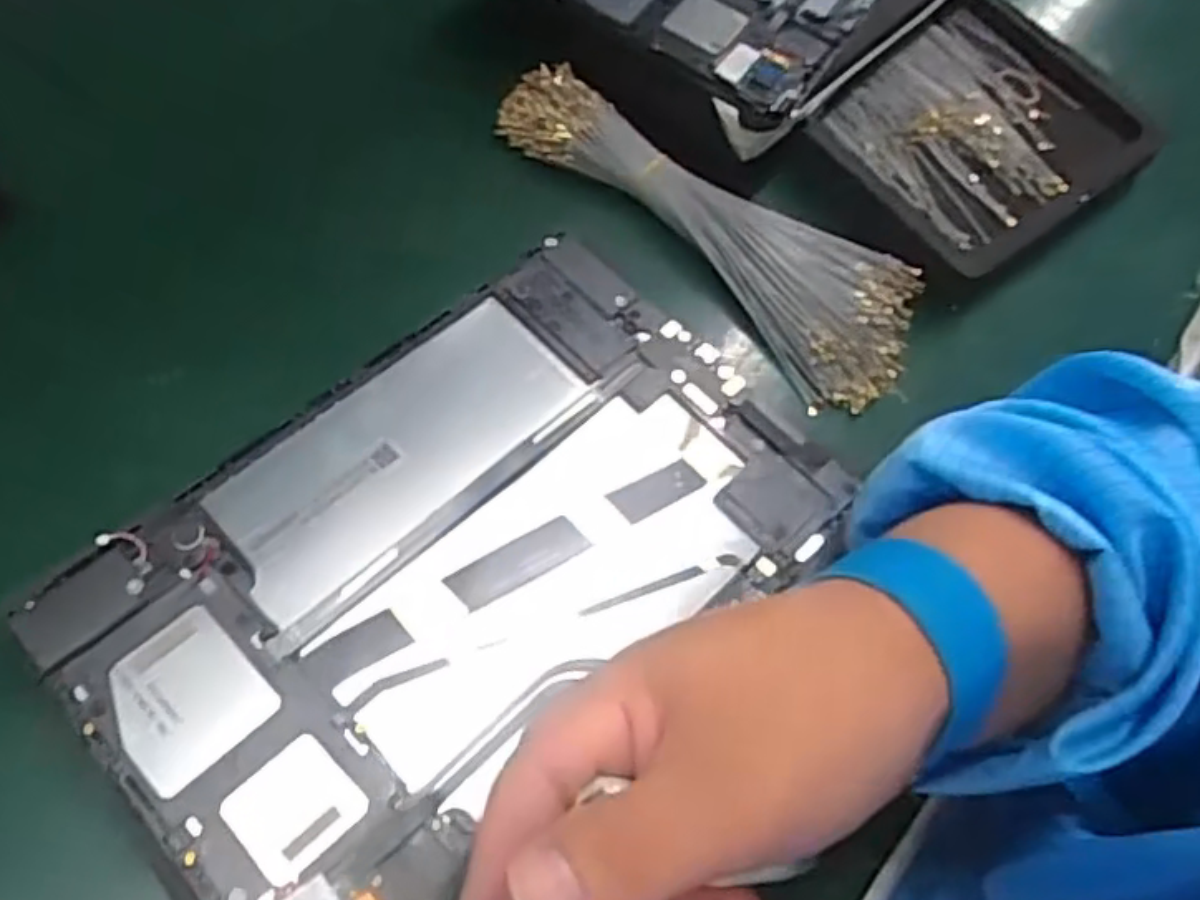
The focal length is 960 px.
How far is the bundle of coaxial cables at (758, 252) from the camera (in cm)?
40.5
